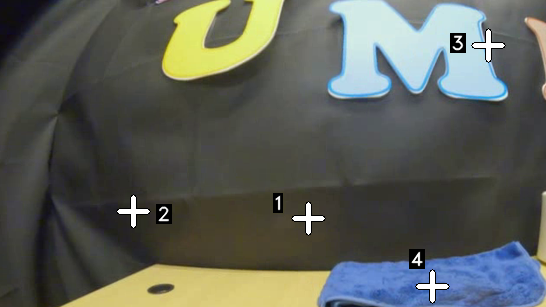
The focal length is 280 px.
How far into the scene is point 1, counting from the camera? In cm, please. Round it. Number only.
53
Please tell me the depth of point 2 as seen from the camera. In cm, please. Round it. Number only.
65
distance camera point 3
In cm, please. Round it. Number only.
45
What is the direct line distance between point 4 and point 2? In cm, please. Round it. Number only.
70
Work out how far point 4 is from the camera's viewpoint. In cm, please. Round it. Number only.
28
